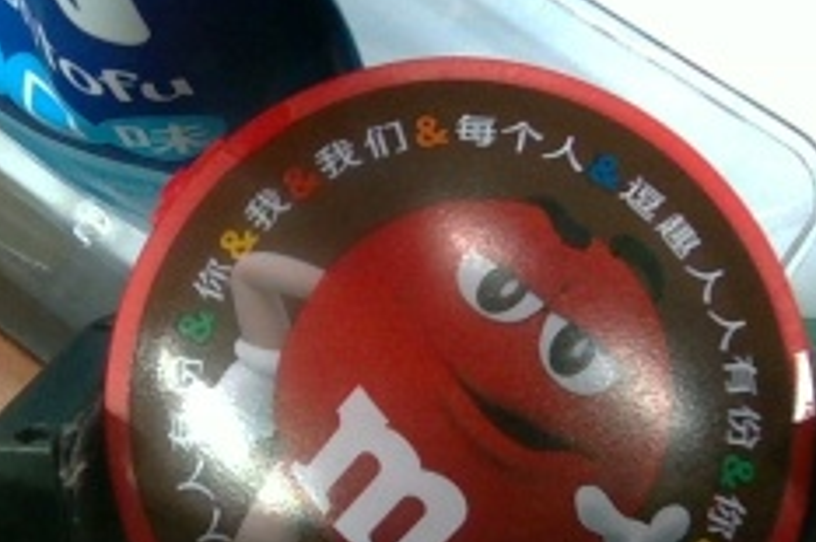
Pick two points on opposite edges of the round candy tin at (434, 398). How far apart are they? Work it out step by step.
True size ≈ 7.1 cm
Opposite edges: (106, 398), (810, 398)
Size in pixels = 810 − 106 = 704 px
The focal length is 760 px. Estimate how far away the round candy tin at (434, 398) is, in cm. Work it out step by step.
Distance from the camera = focal length × true size / size in pixels = 760 × 7.1 / 704 = 7.7 cm
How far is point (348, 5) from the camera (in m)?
0.209
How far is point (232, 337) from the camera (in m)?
0.079
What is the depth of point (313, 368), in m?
0.079
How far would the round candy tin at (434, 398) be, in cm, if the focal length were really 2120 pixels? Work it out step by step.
Distance from the camera = focal length × true size / size in pixels = 2120 × 7.1 / 704 = 21.4 cm
